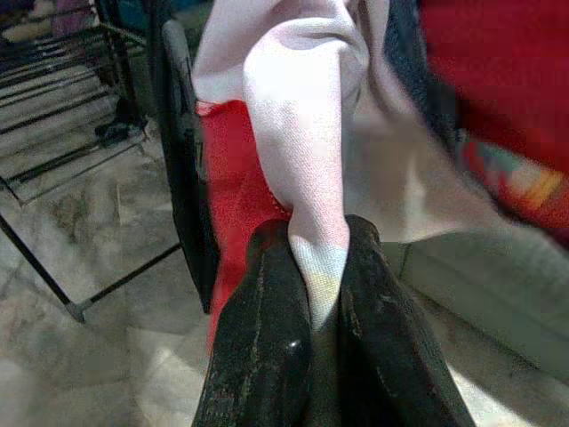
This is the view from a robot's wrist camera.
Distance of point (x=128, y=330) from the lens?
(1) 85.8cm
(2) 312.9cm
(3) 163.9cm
(1)
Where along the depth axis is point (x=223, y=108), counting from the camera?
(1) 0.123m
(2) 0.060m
(1)
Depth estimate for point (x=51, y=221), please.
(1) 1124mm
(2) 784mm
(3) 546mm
(1)
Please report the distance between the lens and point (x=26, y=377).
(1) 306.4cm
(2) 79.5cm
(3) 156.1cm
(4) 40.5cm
(2)
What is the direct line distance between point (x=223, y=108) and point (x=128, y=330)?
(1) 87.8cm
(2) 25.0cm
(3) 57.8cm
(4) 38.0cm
(1)
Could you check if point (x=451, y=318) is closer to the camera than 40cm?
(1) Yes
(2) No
(2)
